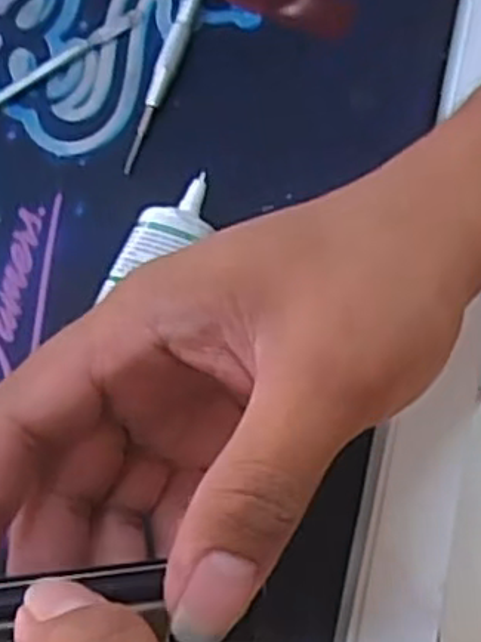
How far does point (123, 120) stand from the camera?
14.52 inches

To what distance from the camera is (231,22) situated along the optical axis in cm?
39.4

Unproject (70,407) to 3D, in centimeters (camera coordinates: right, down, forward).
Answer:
(-4.1, 2.1, 20.9)

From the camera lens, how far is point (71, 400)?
208mm

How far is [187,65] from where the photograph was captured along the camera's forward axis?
377mm

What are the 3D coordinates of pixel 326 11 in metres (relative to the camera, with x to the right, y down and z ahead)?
(0.037, -0.133, 0.398)

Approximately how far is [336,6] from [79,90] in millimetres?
119

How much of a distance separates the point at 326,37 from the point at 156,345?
0.23 meters

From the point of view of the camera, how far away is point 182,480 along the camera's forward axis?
24.7cm

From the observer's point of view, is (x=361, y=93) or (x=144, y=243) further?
(x=361, y=93)

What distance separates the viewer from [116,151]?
366 millimetres

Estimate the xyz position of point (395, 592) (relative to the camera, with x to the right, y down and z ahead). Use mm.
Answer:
(52, 91, 287)

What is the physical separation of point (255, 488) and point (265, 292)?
47 millimetres

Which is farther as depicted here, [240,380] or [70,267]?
[70,267]

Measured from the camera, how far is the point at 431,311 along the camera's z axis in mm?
206

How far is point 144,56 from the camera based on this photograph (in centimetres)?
38.3

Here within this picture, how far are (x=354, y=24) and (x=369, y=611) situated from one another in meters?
0.25

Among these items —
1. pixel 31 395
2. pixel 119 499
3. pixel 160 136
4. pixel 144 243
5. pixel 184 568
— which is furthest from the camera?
pixel 160 136

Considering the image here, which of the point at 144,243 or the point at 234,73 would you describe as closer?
the point at 144,243

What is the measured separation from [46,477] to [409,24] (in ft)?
0.90

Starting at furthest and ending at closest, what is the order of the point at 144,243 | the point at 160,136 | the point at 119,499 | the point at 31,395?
the point at 160,136
the point at 144,243
the point at 119,499
the point at 31,395

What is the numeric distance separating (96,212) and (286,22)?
0.402ft

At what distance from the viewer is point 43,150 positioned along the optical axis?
364mm
